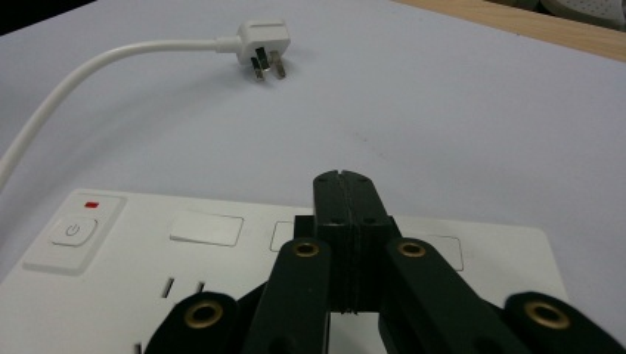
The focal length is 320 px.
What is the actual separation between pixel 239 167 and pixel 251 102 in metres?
0.061

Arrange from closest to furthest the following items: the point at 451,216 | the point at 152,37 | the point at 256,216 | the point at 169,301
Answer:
the point at 169,301 → the point at 256,216 → the point at 451,216 → the point at 152,37

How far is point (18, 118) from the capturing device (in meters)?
0.235

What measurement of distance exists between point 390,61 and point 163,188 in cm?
18.6

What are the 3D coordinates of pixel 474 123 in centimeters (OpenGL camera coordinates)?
(10.0, 3.3, -19.8)

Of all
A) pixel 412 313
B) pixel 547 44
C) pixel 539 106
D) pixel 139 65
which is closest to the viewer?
pixel 412 313

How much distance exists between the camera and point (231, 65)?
0.261m

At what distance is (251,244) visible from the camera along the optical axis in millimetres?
129

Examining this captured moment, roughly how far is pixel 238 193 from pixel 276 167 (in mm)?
27

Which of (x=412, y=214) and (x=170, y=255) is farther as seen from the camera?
(x=412, y=214)

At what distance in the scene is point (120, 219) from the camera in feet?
0.464

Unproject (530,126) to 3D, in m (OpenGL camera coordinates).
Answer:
(0.132, 0.031, -0.193)

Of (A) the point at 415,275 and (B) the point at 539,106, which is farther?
(B) the point at 539,106

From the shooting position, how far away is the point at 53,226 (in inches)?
5.56

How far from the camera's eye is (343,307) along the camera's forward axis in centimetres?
7.9

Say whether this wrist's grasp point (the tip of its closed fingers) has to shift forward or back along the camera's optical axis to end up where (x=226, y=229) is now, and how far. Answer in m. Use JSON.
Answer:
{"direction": "forward", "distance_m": 0.021}

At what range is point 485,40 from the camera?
0.257 metres

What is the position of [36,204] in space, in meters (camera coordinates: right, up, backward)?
(-0.158, -0.016, -0.183)

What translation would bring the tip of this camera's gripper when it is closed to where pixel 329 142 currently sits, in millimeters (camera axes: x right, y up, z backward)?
(2, 28, -84)

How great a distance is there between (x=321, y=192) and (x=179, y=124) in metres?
0.162

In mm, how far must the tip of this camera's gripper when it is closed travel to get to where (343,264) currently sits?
38

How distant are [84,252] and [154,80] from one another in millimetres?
169

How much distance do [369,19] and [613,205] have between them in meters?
0.230

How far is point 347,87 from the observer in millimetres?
230

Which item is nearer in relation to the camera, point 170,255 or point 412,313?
point 412,313

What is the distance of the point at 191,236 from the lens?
0.434ft

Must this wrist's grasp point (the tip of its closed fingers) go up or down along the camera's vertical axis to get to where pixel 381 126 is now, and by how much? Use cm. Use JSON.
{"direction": "up", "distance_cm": 3.8}
